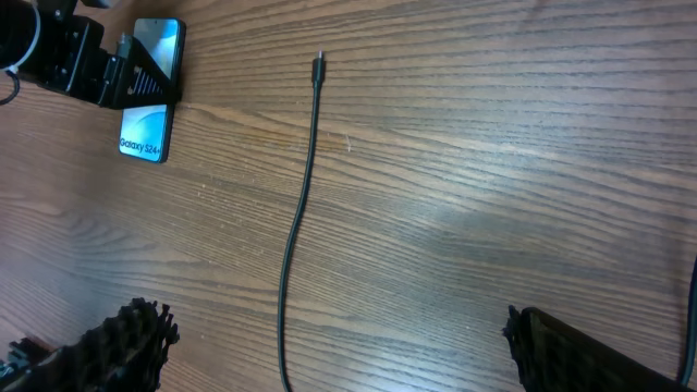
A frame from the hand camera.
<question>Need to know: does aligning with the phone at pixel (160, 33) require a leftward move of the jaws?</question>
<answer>yes</answer>
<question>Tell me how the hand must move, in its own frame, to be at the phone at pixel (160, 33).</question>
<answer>left: 0.204 m, up: 0.072 m, forward: 0.347 m</answer>
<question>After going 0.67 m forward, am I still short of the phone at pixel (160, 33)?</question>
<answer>no</answer>
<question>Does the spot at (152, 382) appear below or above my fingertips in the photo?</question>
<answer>below</answer>
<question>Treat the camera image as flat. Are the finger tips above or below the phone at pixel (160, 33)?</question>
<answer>below</answer>
